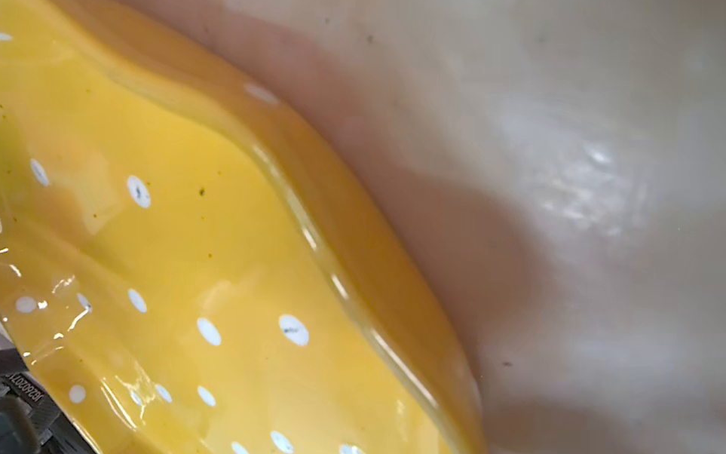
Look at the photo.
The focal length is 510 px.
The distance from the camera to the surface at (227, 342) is 0.124 meters.
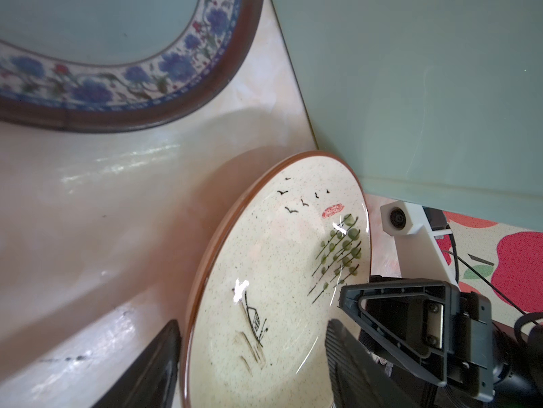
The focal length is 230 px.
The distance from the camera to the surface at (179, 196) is 0.109 meters.
